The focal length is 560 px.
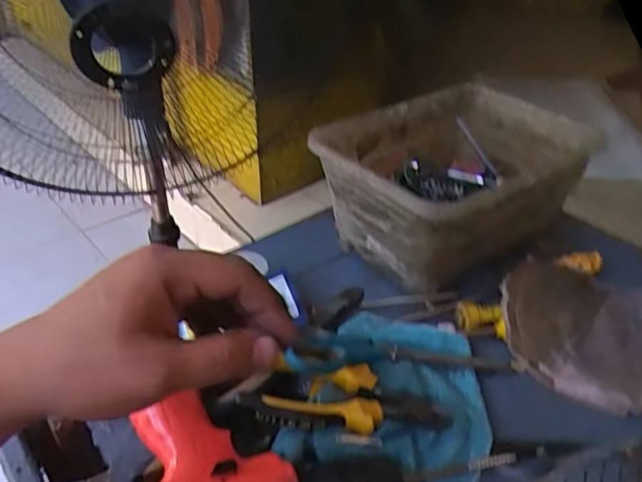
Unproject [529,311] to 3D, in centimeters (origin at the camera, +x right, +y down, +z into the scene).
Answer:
(18.9, 6.4, 50.8)

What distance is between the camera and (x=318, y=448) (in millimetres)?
393

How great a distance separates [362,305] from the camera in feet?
1.712

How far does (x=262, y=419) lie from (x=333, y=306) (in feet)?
0.448

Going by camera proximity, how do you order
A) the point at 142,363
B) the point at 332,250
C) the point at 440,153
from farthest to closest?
the point at 440,153, the point at 332,250, the point at 142,363

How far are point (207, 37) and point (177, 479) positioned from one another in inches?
42.48

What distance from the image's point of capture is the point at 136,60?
22.18 inches

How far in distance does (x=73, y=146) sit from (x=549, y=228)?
20.82 inches

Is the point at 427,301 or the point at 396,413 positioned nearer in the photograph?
the point at 396,413

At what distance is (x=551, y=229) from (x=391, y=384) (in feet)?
1.055

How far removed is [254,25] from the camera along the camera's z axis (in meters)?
1.087

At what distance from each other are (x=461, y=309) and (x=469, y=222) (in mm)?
85

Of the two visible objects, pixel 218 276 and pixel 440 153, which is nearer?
pixel 218 276

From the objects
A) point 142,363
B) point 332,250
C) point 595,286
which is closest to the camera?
point 142,363

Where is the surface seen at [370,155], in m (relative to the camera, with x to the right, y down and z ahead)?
(0.056, -0.097, 0.632)

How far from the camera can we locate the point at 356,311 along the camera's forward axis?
1.675ft

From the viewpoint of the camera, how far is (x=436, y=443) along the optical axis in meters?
0.416

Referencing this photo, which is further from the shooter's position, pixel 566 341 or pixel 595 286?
pixel 595 286

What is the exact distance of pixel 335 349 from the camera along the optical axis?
435mm

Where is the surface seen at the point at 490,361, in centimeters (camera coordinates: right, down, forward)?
(14.9, 10.6, 49.3)

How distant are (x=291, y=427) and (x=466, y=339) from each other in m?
0.189

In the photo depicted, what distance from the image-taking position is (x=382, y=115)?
623 millimetres

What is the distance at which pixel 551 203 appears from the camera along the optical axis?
598 millimetres
